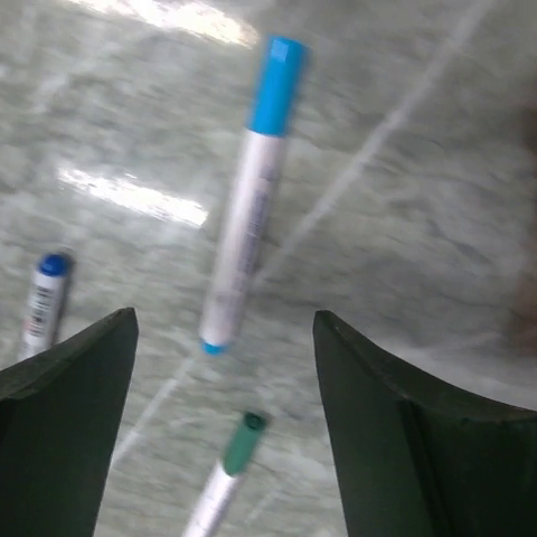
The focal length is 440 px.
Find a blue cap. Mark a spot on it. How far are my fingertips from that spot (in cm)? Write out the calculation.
Where the fingertips would meet: pixel (222, 320), depth ≈ 14.9 cm
Blue cap: pixel (282, 60), depth ≈ 14.3 cm
Ahead = object depth - fingertip depth = 14.3 - 14.9 = -0.6 cm
Right of the fingertips ≈ 2.0 cm
Down from the fingertips ≈ -8.5 cm
Distance = √(ahead² + right² + down²) = √((-0.6)² + 2.0² + (-8.5)²) = 8.8 cm
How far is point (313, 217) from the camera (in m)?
0.166
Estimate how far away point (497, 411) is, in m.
0.067
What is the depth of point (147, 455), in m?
0.229
